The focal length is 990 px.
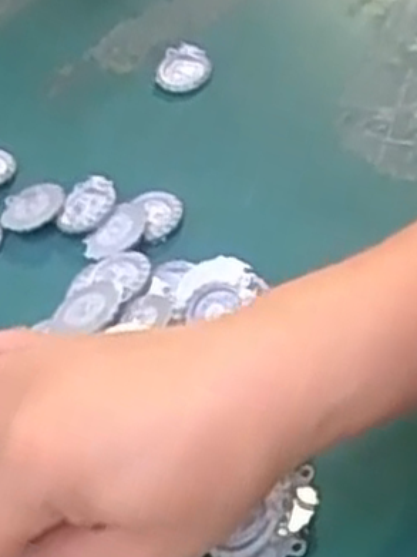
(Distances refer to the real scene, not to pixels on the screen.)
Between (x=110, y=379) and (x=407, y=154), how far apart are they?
215mm

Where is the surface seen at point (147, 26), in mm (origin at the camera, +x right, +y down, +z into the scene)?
(-33, -134, 520)

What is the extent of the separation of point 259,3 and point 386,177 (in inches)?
5.62

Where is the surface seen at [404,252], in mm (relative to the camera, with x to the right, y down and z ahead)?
(61, -8, 305)

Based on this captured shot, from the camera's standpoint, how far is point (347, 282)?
0.303 metres

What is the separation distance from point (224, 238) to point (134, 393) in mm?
172

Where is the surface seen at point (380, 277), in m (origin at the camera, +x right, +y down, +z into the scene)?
(0.053, 0.000, 0.300)

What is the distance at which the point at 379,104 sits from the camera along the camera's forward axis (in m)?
0.459

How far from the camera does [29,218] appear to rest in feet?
1.473

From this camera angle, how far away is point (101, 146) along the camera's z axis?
1.563 feet

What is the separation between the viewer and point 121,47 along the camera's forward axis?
515 mm

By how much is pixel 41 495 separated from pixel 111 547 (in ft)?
0.086

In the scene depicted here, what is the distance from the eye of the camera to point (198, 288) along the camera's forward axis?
393 millimetres

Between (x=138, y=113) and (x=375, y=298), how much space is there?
0.226 metres

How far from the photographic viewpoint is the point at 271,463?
0.280 metres

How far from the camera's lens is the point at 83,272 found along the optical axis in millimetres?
419

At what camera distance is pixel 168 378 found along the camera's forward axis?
10.86 inches

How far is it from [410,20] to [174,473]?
0.994ft
